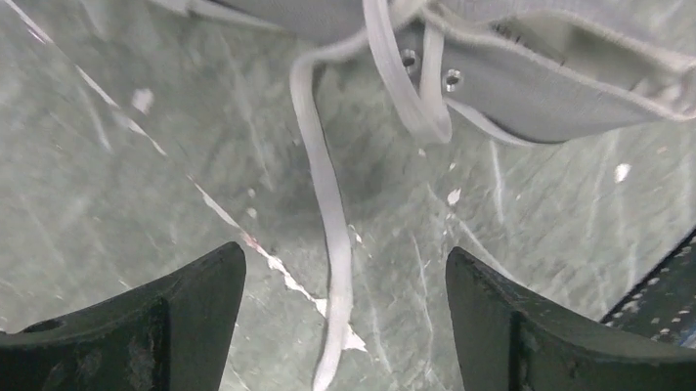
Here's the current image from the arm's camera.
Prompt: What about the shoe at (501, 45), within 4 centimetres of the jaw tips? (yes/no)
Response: No

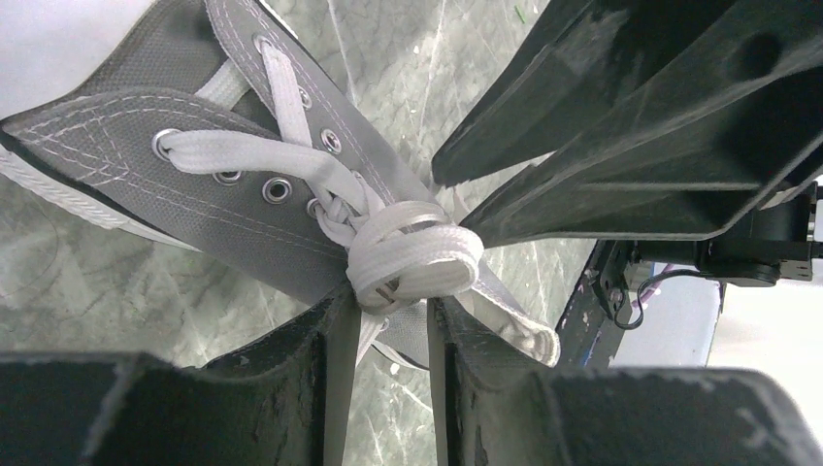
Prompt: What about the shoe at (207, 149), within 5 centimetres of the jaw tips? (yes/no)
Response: No

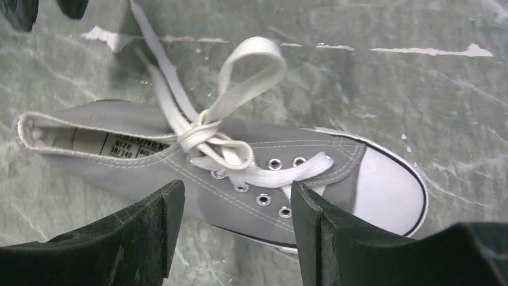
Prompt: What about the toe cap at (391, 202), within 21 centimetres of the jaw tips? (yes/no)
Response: Yes

